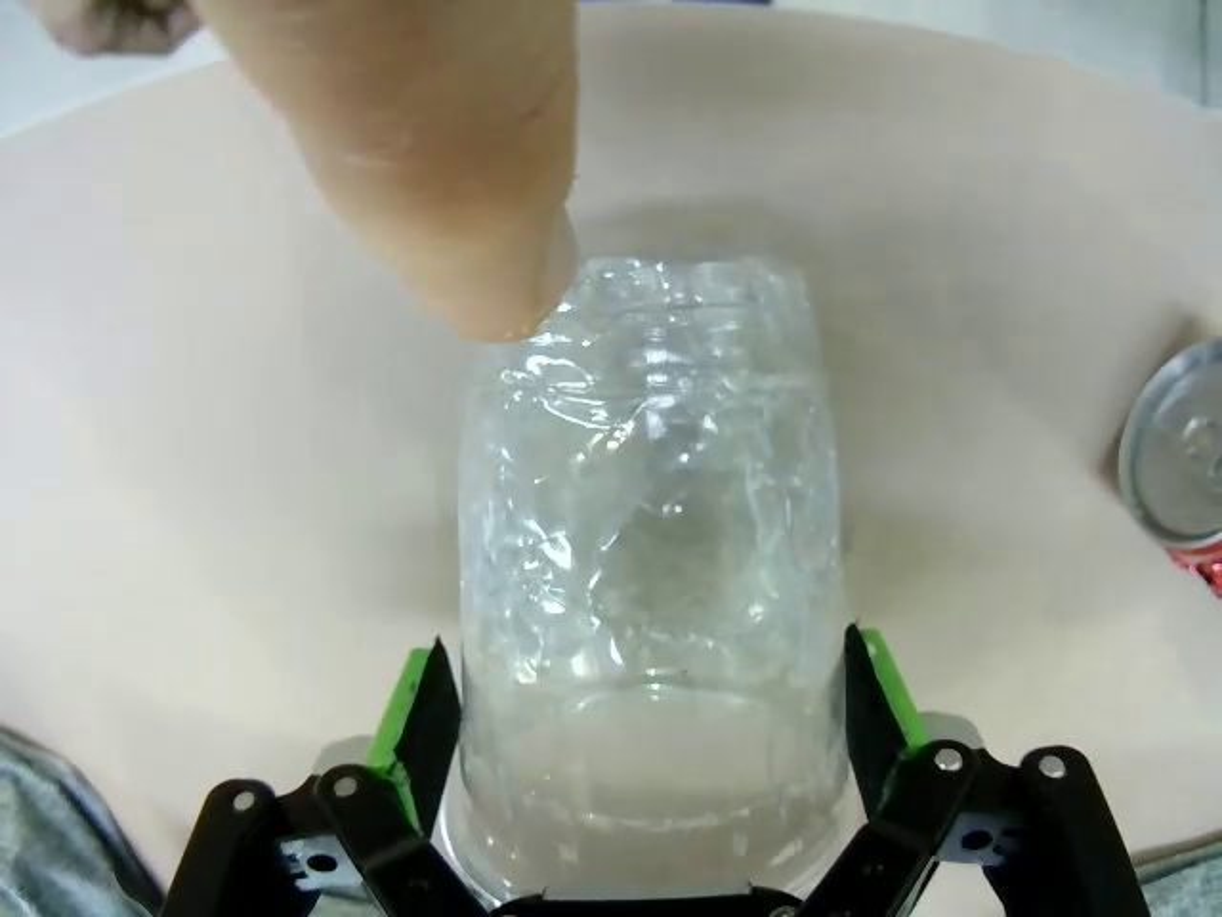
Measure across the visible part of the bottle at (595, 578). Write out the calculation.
Actual size ≈ 8.8 cm
Opposite edges: (459, 577), (845, 581)
Size in the image = √((845 - 459)² + (581 - 577)²) = 386 px
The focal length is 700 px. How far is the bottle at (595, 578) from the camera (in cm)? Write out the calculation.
Depth = focal length × actual size / size in the image = 700 × 8.8 / 386 = 16.0 cm
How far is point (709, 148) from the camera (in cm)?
13.1
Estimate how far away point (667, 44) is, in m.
0.123
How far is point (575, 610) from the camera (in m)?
0.147
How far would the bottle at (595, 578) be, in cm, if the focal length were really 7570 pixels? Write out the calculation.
Depth = focal length × actual size / size in the image = 7570 × 8.8 / 386 = 172.6 cm
